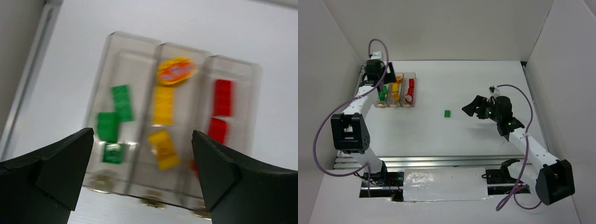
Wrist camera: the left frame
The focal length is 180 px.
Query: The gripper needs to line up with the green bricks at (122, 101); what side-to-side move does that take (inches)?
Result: 1.6 inches left
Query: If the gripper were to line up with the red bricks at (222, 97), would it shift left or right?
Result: right
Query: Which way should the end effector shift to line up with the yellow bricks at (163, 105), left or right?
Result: right
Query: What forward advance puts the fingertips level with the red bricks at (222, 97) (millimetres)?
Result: 141 millimetres
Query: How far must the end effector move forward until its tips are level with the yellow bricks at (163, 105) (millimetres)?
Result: 123 millimetres
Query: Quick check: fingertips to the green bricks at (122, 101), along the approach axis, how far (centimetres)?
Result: 13.4 centimetres
